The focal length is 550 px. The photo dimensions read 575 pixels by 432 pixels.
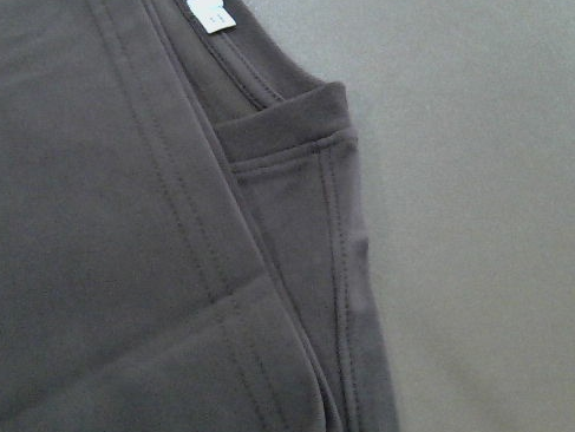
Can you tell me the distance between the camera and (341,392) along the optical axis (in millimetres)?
168

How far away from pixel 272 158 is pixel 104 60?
0.250 ft

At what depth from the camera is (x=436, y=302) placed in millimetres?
179

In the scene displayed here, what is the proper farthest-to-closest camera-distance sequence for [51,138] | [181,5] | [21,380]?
[181,5] > [51,138] > [21,380]

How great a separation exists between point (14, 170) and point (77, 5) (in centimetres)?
7.4

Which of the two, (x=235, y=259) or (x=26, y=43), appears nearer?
(x=235, y=259)

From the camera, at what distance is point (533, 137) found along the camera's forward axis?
0.201 m

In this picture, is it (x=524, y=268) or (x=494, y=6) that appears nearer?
(x=524, y=268)

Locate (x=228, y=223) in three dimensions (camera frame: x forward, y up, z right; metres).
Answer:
(0.185, -0.003, -0.020)

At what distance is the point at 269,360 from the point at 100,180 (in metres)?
0.085

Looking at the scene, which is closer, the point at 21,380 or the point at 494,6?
the point at 21,380

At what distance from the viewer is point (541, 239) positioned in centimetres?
18.8

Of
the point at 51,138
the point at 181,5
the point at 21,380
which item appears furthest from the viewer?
the point at 181,5

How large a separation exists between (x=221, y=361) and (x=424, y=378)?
2.48 inches

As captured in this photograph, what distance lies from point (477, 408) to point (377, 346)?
34 millimetres

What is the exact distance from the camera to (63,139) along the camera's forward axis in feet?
0.637

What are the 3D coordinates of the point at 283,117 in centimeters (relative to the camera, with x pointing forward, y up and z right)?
(19.6, 3.5, -0.1)

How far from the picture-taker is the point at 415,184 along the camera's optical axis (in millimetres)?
193

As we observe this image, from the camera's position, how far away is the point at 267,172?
192 mm

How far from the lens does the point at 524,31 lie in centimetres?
21.6

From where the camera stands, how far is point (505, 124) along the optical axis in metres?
0.202

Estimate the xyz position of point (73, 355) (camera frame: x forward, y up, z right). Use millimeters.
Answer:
(169, -44, -67)

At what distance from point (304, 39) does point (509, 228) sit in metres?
0.103
